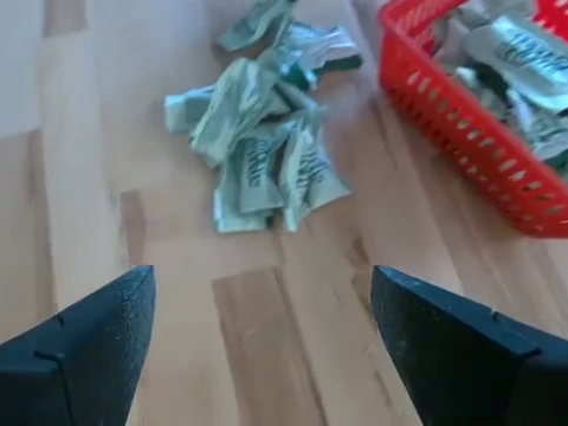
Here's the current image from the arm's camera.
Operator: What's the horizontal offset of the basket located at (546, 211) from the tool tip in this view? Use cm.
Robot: 14.0 cm to the right.
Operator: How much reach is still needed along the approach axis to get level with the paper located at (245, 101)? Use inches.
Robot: 5.6 in along the approach axis.
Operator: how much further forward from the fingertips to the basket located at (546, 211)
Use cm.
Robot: About 7.6 cm along the axis.
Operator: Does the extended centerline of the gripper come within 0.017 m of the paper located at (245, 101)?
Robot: no
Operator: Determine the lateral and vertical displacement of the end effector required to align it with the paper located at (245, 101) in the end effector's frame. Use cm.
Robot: Move the gripper 0.2 cm to the left and 3.8 cm up.
